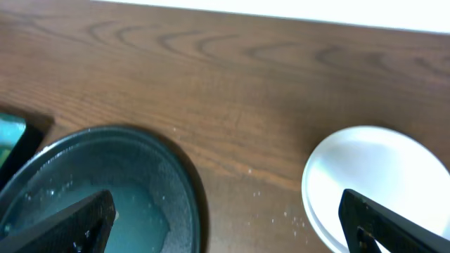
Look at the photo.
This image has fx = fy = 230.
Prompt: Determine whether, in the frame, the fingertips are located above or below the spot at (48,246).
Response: Above

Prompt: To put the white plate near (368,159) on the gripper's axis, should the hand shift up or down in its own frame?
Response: Down

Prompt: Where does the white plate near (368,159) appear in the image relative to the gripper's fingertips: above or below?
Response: Above

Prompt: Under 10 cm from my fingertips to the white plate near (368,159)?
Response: No

